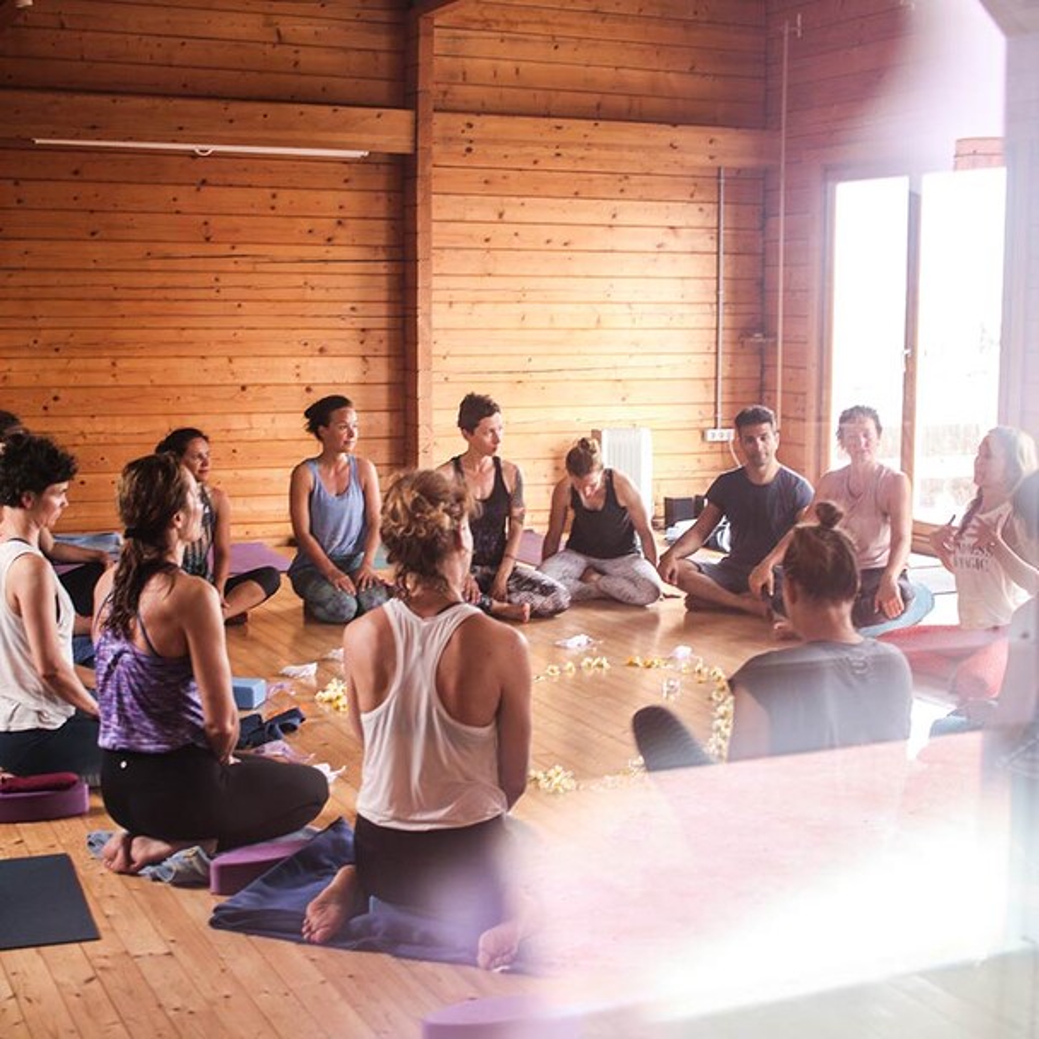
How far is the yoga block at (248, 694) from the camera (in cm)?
457.4
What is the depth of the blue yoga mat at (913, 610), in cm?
459.0
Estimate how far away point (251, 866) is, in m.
3.135
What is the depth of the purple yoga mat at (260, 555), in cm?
721.9
